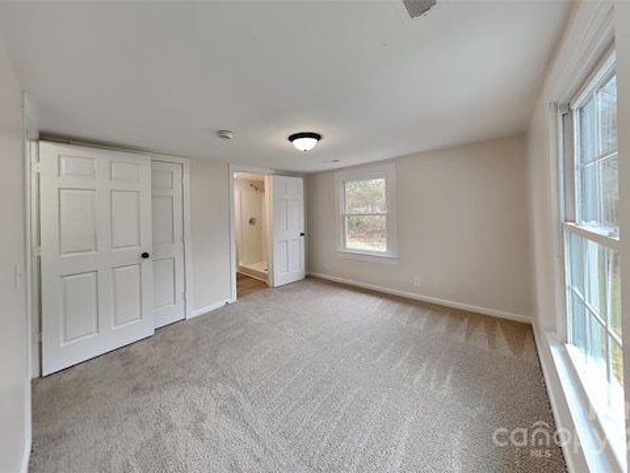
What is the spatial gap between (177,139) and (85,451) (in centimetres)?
243

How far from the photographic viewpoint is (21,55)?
1250 mm

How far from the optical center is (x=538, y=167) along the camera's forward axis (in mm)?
2143

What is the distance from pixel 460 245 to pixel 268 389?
2.77m

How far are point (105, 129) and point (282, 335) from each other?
2.48 metres

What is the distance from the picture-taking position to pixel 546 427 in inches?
62.0

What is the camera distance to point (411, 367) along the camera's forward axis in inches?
86.9

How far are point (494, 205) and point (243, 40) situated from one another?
3.07m

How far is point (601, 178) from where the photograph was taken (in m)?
1.25

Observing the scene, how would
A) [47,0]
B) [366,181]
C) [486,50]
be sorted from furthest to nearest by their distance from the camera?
[366,181] > [486,50] > [47,0]

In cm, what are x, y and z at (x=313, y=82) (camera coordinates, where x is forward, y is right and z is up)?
(161, -2, 90)

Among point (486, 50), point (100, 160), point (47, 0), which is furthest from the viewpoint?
point (100, 160)

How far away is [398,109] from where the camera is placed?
208cm

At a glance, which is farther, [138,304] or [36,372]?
[138,304]

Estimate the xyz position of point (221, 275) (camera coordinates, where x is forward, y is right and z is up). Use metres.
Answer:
(3.77, -1.32, -0.54)

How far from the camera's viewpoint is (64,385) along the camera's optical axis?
1989 mm

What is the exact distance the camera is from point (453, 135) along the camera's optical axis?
288cm

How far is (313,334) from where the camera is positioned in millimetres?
2808

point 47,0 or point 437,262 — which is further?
point 437,262

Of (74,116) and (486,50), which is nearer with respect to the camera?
(486,50)

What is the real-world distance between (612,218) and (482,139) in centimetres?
224

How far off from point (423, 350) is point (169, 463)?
2.03 metres

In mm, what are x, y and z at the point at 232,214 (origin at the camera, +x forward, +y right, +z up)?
(3862, -1183, 308)
